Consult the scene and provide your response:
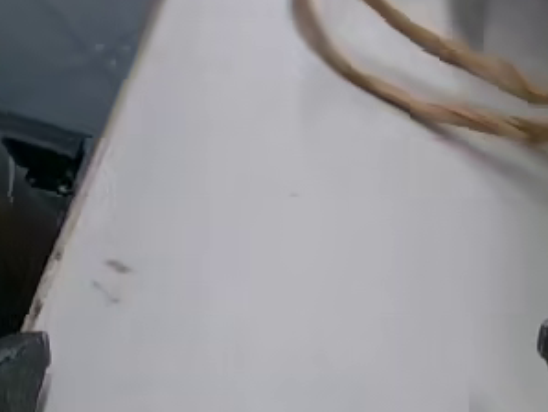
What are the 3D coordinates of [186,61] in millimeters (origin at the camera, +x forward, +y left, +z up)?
(167, 20, 32)

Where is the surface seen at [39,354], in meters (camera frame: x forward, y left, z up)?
(0.098, 0.033, -0.021)

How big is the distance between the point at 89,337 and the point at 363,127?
0.276ft

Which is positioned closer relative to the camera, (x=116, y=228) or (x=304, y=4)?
(x=116, y=228)

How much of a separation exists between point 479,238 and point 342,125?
3.9 cm

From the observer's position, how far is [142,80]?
15.8 cm

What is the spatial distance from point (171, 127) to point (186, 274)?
3.7 centimetres

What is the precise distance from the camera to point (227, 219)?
14.2 cm

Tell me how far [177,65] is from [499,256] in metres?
0.082

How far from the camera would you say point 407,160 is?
0.552 feet

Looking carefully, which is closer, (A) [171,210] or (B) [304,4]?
(A) [171,210]

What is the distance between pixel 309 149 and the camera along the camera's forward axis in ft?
0.530

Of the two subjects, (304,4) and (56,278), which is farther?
(304,4)

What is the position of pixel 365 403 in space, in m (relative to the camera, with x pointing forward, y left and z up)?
(0.126, -0.016, -0.035)

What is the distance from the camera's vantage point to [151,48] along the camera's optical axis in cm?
16.5

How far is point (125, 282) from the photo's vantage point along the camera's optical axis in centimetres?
12.5

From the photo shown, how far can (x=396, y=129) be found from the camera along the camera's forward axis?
173 millimetres

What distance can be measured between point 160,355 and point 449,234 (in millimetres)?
72

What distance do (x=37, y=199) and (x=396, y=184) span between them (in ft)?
0.914

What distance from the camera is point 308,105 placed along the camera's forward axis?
0.557ft

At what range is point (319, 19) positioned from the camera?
189mm
